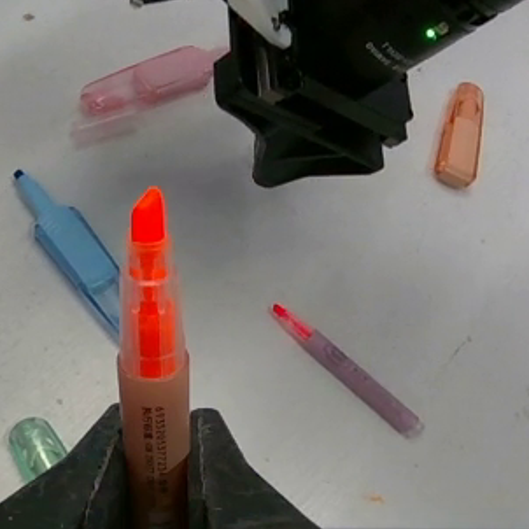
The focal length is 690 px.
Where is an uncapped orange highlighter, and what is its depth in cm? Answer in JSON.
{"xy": [149, 331], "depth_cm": 9.7}
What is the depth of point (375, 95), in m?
0.300
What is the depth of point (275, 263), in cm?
39.7
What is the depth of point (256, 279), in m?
0.391
